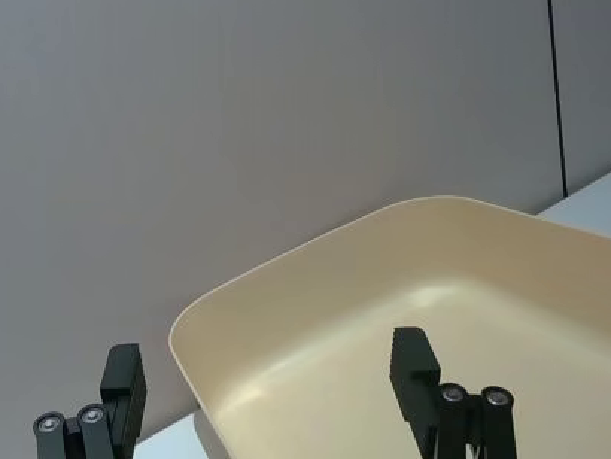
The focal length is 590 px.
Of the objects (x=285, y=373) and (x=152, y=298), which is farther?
(x=285, y=373)

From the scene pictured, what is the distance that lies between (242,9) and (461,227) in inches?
8.69

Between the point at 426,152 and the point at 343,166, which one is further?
the point at 426,152

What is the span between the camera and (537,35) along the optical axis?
506 millimetres

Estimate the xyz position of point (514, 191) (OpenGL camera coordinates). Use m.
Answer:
(0.184, 0.034, -0.543)

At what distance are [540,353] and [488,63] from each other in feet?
0.759

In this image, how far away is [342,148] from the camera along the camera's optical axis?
16.96 inches

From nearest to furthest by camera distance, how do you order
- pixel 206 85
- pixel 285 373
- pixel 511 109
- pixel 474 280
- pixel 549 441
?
pixel 549 441 → pixel 206 85 → pixel 285 373 → pixel 474 280 → pixel 511 109

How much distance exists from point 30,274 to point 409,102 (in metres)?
0.295

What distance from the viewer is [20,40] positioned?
0.299 metres

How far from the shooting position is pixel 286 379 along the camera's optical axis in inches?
16.38

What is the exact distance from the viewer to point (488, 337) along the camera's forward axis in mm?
416

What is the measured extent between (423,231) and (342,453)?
0.186 metres

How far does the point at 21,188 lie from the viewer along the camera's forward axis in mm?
317

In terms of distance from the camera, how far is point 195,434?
1.308 feet

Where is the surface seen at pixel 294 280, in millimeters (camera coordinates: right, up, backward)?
(-9, -37, -426)

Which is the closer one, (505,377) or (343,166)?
(505,377)

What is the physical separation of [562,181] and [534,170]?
0.044 metres

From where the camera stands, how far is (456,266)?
1.523 feet

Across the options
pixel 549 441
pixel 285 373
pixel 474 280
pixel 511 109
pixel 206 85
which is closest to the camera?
pixel 549 441

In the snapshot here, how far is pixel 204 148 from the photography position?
1.223ft

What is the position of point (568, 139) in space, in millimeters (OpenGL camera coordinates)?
(236, 82, -560)
